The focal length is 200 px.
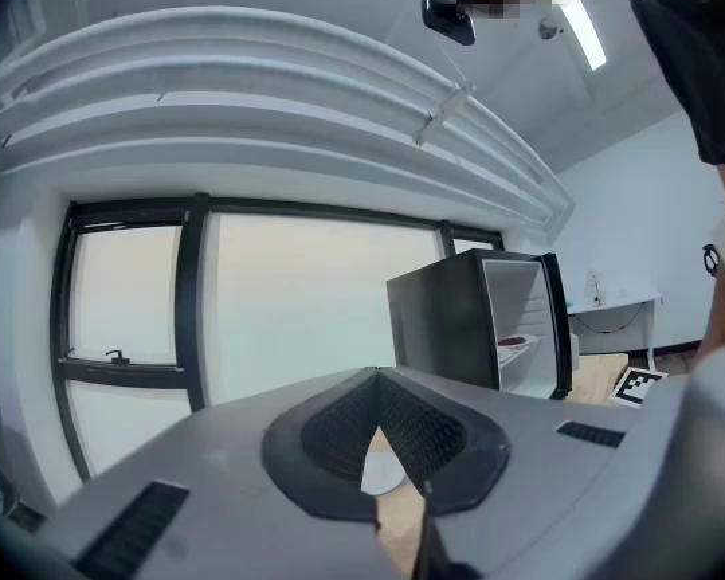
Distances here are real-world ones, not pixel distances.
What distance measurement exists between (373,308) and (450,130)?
110.3 centimetres

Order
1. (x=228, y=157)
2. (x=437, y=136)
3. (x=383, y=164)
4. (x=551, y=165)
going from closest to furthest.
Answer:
(x=228, y=157)
(x=437, y=136)
(x=383, y=164)
(x=551, y=165)

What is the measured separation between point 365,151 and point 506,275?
0.96m

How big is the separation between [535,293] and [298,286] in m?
1.04

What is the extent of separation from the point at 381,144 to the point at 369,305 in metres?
0.94

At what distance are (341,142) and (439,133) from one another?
1.755 ft

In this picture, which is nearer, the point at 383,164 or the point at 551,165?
the point at 383,164

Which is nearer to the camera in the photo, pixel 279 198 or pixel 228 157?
pixel 228 157

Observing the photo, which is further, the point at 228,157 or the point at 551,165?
the point at 551,165

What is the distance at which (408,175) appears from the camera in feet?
3.65

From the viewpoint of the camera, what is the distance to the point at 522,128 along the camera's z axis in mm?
1738

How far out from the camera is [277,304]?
1.01 metres

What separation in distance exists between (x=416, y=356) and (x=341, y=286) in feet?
2.32

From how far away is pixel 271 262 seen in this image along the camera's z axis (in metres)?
1.02

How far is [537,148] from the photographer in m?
1.89

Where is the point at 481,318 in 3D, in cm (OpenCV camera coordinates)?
(22.4, 5.8, 35.1)

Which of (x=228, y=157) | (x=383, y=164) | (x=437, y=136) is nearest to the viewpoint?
(x=228, y=157)

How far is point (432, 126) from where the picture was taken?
2.574 feet

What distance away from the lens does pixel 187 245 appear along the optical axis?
0.78 m

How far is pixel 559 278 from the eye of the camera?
0.49 m

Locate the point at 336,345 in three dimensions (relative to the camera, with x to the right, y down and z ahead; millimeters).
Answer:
(-142, 304, 1091)

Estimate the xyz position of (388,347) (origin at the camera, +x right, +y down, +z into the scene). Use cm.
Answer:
(15.6, 34.7, 120.9)

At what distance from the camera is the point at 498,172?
1.19 m
